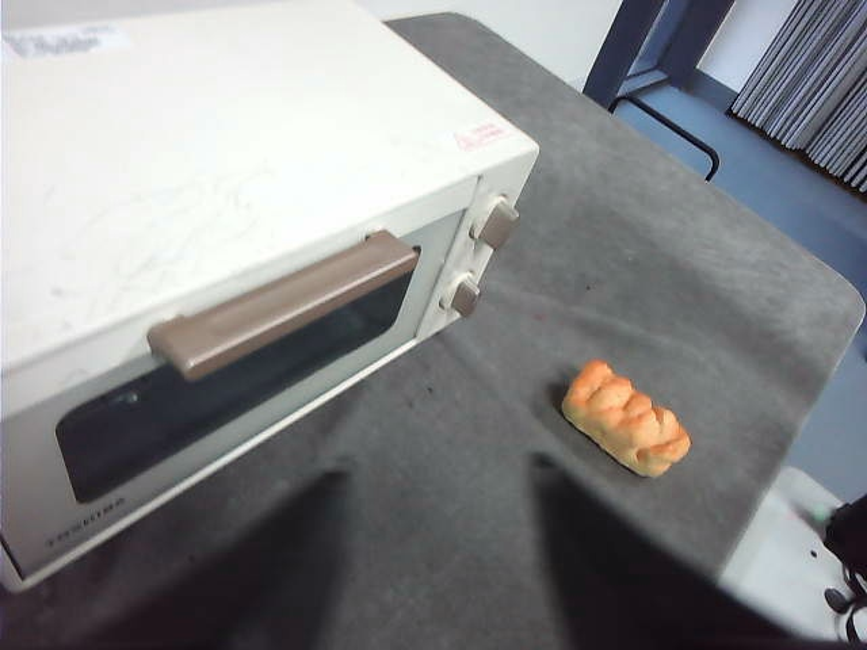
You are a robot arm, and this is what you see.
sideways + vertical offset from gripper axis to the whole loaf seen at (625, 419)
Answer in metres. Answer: To center the whole loaf seen at (625, 419) on the tool axis, the gripper moves 0.145 metres to the right and 0.174 metres down.
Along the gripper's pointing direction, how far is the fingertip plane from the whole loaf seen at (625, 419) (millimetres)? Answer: Around 334 millimetres forward.
